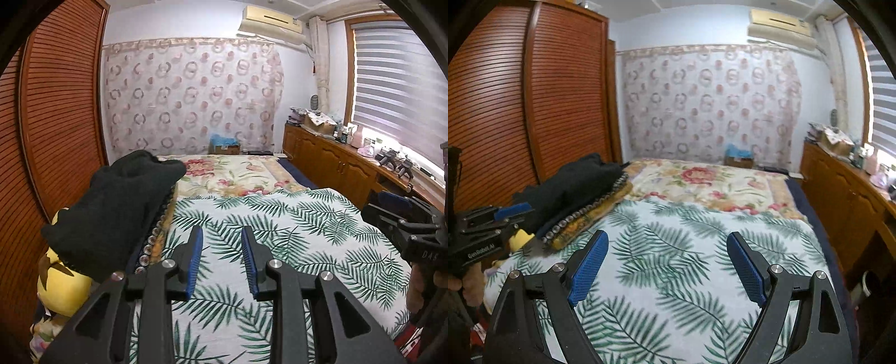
<question>Depth of the cluttered wooden cabinet at pixel column 350, row 156 from the viewer? Reply in plain English.</question>
<answer>1.178 m or so.</answer>
<question>Find the distance between the black garment at pixel column 112, row 212 and the camera. Reply in plain English.</question>
<answer>The black garment at pixel column 112, row 212 sits about 0.214 m away.</answer>
<question>distance camera the floral blanket at pixel column 238, row 174
Reply in plain English.</question>
<answer>Approximately 1.231 m.</answer>
<question>What is the depth value of the palm-leaf bedspread at pixel column 280, row 224? Reply in plain English.</question>
<answer>The palm-leaf bedspread at pixel column 280, row 224 sits about 0.371 m away.</answer>
<question>how far away is the palm-leaf bedspread at pixel column 280, row 224 from the cluttered wooden cabinet at pixel column 350, row 156
Reply in plain English.</question>
<answer>~1.321 m</answer>
<question>What distance separates the floral blanket at pixel column 238, row 174 from the black garment at pixel column 112, row 212? Reply in plain English.</question>
<answer>It's about 1.063 m.</answer>
<question>I need to know which is nearer the camera, pixel column 310, row 202 or pixel column 364, row 201. Reply in plain English.</question>
<answer>That's pixel column 310, row 202.</answer>
<question>Straight-line distance, pixel column 178, row 265 to pixel column 178, row 64? Reply in plain English.</question>
<answer>Just about 2.137 m.</answer>
